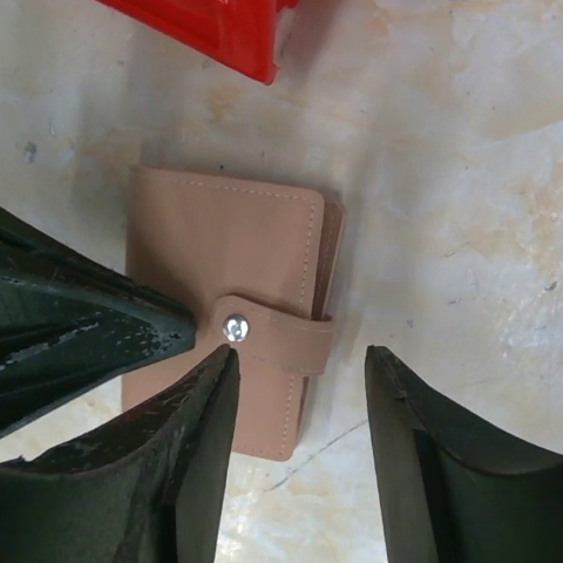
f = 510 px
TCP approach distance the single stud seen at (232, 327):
2.4 cm.
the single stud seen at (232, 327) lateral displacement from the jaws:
Left by 2.6 cm.
